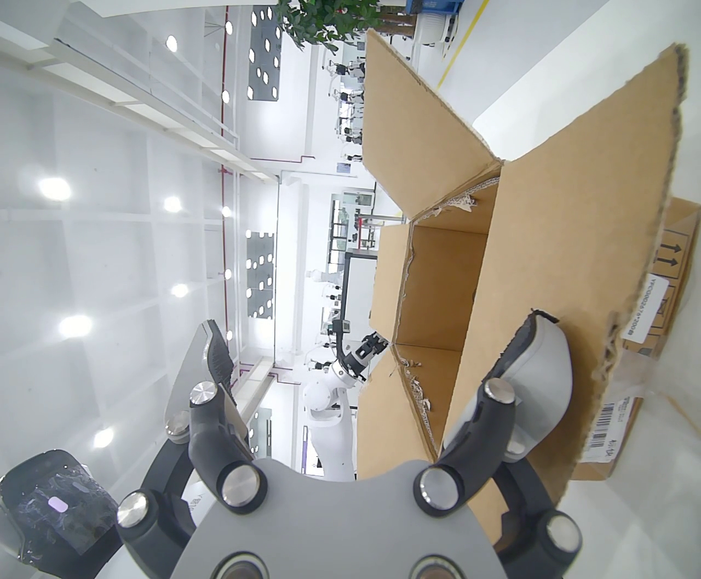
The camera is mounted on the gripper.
the spot at <571, 427>–the spot at <149, 488> distance (inches)	5.3
the spot at <159, 473> depth value (inches)	2.9
nearer the camera, the spot at <184, 38> or the spot at <571, 427>	spot at <571, 427>
which farther the spot at <63, 160> or the spot at <618, 528>	spot at <63, 160>
distance between the spot at <618, 528> and the spot at <63, 160> (inches)	183.3
